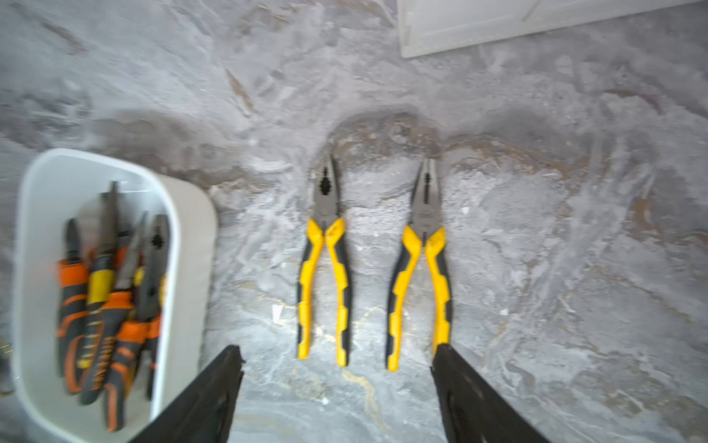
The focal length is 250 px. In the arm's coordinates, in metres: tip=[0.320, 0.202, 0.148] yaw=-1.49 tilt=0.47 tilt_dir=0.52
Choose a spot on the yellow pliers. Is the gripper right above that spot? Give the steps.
Yellow pliers: at (325, 225)
Spot straight below the gripper: (373, 271)
Gap right in the picture ≈ -0.041 m
Gap up in the picture ≈ 0.039 m
Picture right, in the arm's axes = (cos(yaw), sin(yaw)) = (cos(-1.49), sin(-1.49)) = (0.081, -0.997)
Picture up, in the arm's axes = (-sin(yaw), cos(yaw)) = (0.997, 0.081)
Move = gap right × picture right + gap up × picture up = -0.041 × (0.081, -0.997) + 0.039 × (0.997, 0.081) = (0.036, 0.044) m
Goal = tip + move = (0.320, 0.202) + (0.036, 0.044) = (0.356, 0.246) m
Distance to move = √(0.036² + 0.044²) = 0.057 m
Lined up (within 0.02 m)? 0.057 ≥ 0.02, so no
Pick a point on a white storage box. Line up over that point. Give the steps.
White storage box: at (65, 180)
Spot straight below the gripper: (373, 271)
Gap right in the picture ≈ -0.299 m
Gap up in the picture ≈ 0.077 m
Picture right, in the arm's axes = (cos(yaw), sin(yaw)) = (cos(-1.49), sin(-1.49)) = (0.081, -0.997)
Picture up, in the arm's axes = (-sin(yaw), cos(yaw)) = (0.997, 0.081)
Move = gap right × picture right + gap up × picture up = -0.299 × (0.081, -0.997) + 0.077 × (0.997, 0.081) = (0.053, 0.304) m
Goal = tip + move = (0.320, 0.202) + (0.053, 0.304) = (0.373, 0.506) m
Distance to move = √(0.053² + 0.304²) = 0.309 m
Lined up already (within 0.02 m)? 0.309 ≥ 0.02, so no
